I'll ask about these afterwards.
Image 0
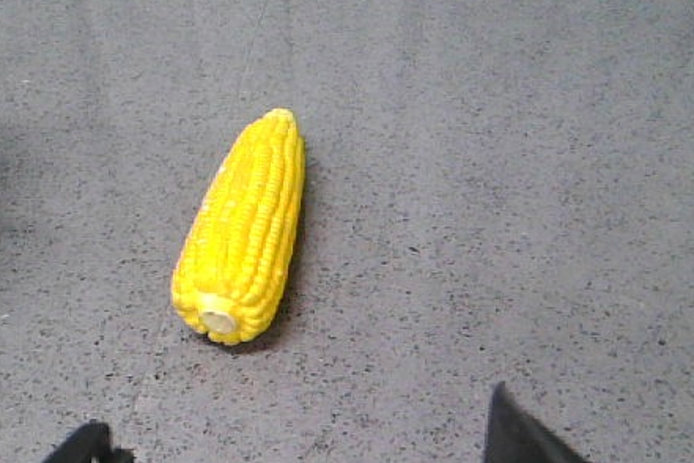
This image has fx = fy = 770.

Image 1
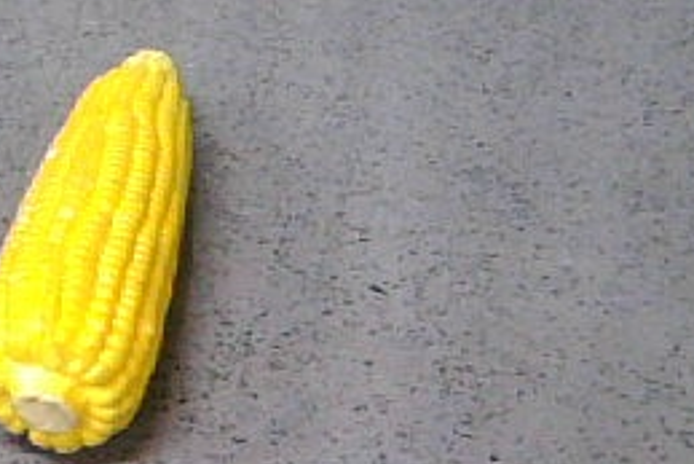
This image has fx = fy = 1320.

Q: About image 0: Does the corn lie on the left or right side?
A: left
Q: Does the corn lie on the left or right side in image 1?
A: left
